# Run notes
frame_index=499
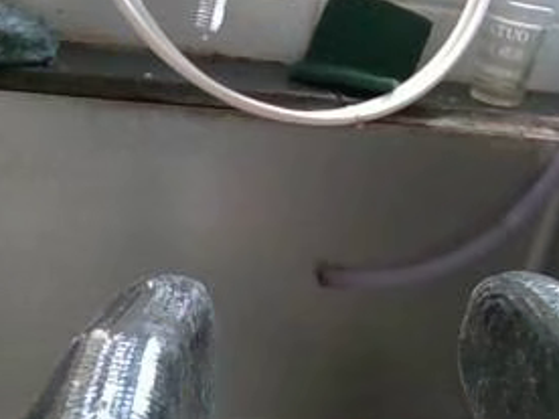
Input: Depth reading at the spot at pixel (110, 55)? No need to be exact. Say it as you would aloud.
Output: Seventeen inches.
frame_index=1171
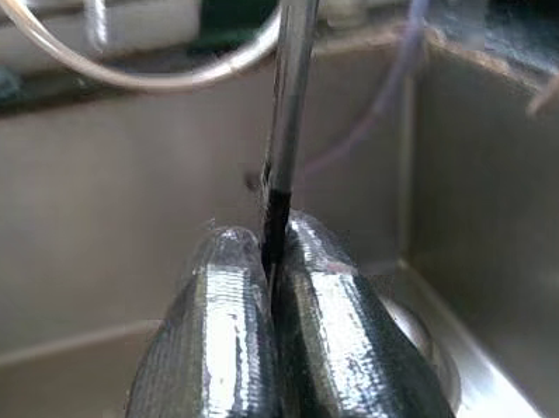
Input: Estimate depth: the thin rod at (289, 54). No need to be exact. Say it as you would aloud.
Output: Three inches.
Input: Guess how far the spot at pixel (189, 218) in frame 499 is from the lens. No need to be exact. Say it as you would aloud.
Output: Eighteen inches.
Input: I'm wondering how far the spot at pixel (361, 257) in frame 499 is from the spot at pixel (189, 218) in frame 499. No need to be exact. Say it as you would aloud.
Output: Four inches.
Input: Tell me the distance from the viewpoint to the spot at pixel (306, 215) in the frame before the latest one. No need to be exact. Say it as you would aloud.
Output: Eighteen inches.
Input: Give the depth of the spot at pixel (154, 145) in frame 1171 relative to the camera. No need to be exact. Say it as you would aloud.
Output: Seventeen inches.
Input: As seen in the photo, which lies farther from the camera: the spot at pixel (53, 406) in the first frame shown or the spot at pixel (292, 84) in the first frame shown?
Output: The spot at pixel (292, 84) in the first frame shown.
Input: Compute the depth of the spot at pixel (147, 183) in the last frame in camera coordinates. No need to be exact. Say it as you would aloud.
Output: Seventeen inches.
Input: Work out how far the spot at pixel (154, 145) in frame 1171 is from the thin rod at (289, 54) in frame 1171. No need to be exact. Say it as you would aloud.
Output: Fourteen inches.
